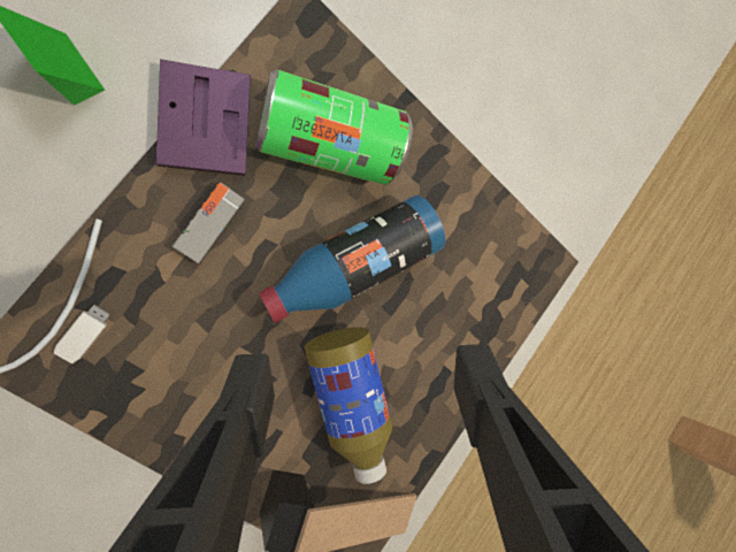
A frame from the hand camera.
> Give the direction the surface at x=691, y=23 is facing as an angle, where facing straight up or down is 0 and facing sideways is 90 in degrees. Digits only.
0
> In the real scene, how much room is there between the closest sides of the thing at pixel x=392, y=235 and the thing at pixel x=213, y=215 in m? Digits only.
0.055
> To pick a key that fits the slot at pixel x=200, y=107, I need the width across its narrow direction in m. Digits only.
0.012
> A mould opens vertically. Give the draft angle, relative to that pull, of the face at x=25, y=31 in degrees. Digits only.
19
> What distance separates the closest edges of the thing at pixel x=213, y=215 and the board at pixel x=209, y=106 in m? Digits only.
0.009
